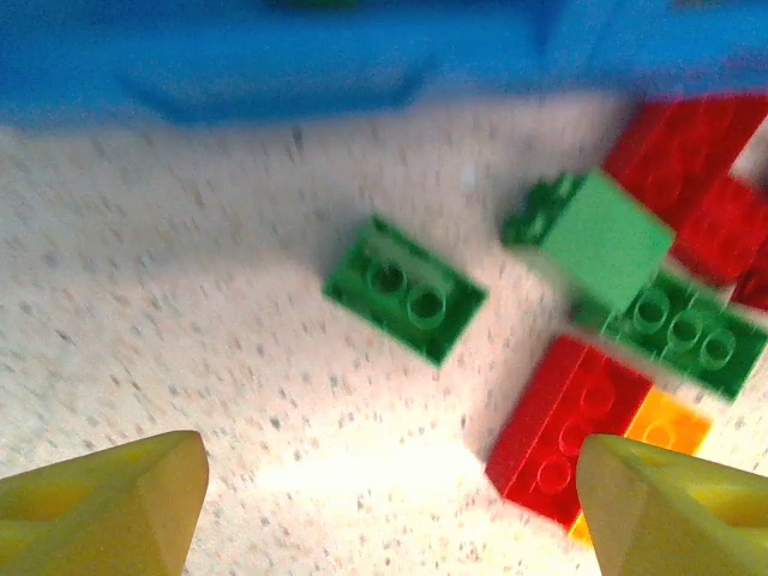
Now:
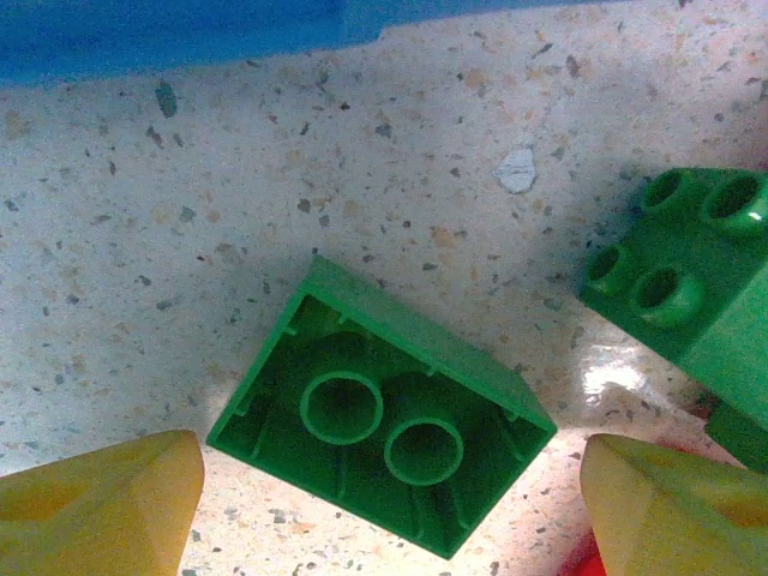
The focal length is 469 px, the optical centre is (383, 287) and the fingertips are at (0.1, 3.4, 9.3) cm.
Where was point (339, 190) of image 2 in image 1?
[379, 187]
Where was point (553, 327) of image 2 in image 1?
[489, 262]
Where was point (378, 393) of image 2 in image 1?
[405, 274]
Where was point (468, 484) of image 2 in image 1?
[448, 332]
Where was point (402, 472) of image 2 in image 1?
[415, 321]
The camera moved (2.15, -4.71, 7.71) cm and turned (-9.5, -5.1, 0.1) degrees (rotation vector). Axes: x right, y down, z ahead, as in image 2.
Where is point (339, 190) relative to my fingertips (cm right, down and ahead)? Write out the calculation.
Match in image 1: (379, 187)
Lens distortion: small
Corrected for the turn = (379, 187) rotated by (9.5, 5.1, -0.1) degrees = (422, 101)
Disparity in y = 101 - 190 = -89 px
Pixels from centre = 101 - 287 = -186 px
Depth = (focal length × move down - pixels from centre × move ahead) / disparity = (469 × (-4.71) - (-186) × 7.71) / (-89) = (-2208.99 - (-1434.06)) / (-89) = -774.93 / (-89) = 8.7 cm
Right of the camera = (x - centre x) × depth / focal length = (339 - 383) × 8.7 / 469 = -0.8 cm
Down from the camera = (y - centre y) × depth / focal length = (190 - 287) × 8.7 / 469 = -1.8 cm
Offset = (right, down, depth) - fingertips = (-0.8, -1.8, 8.7) - (0.1, 3.4, 9.3) = (-0.9, -5.2, -0.6) cm
Between the fingers? no
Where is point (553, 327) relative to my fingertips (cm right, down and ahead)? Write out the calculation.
Match in image 1: (489, 262)
Lens distortion: small
Corrected for the turn = (489, 262) rotated by (9.5, 5.1, -0.1) degrees = (537, 181)
Disparity in y = 181 - 327 = -146 px
Pixels from centre = 181 - 287 = -106 px
Depth = (focal length × move down - pixels from centre × move ahead) / disparity = (469 × (-4.71) - (-106) × 7.71) / (-146) = (-2208.99 - (-817.26)) / (-146) = -1391.73 / (-146) = 9.5 cm
Right of the camera = (x - centre x) × depth / focal length = (553 - 383) × 9.5 / 469 = 3.4 cm
Down from the camera = (y - centre y) × depth / focal length = (327 - 287) × 9.5 / 469 = 0.8 cm
Offset = (right, down, depth) - fingertips = (3.4, 0.8, 9.5) - (0.1, 3.4, 9.3) = (3.3, -2.6, 0.2) cm
Between the fingers? no
